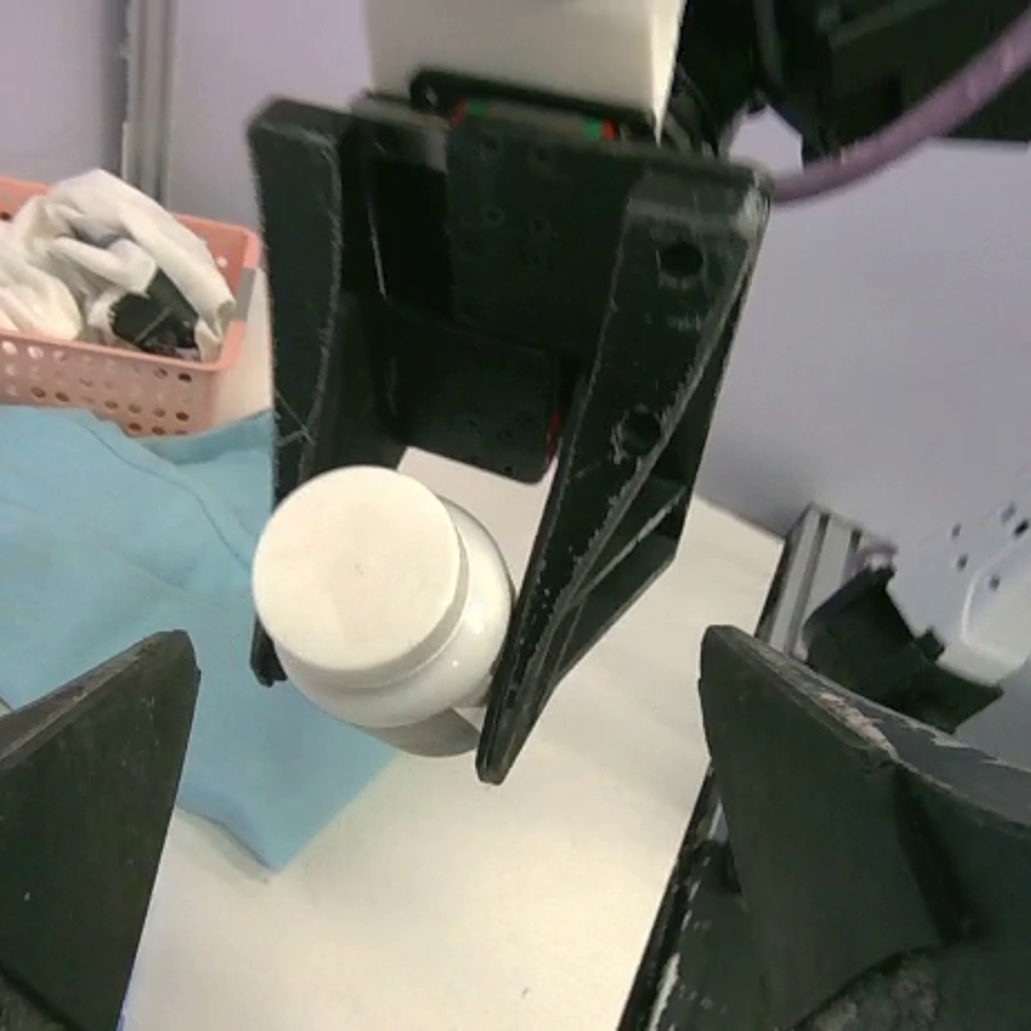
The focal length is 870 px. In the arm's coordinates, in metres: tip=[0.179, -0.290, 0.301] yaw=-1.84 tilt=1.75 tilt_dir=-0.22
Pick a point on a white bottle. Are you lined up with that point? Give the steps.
White bottle: pixel (382, 585)
Going straight down, the gripper lands at: (441, 652)
Error right in the image ≈ -0.012 m
Error up in the image ≈ 0.009 m
Image right, in the arm's axes = (cos(yaw), sin(yaw)) = (cos(-1.84), sin(-1.84)) = (-0.266, -0.964)
Image up, in the arm's axes = (-sin(yaw), cos(yaw)) = (0.964, -0.266)
Move = error right × image right + error up × image up = -0.012 × (-0.266, -0.964) + 0.009 × (0.964, -0.266) = (0.012, 0.009) m
Goal = tip + move = (0.179, -0.290) + (0.012, 0.009) = (0.191, -0.281) m
Length of the move = √(0.012² + 0.009²) = 0.015 m
Lined up (within 0.02 m)? 0.015 < 0.02, so yes
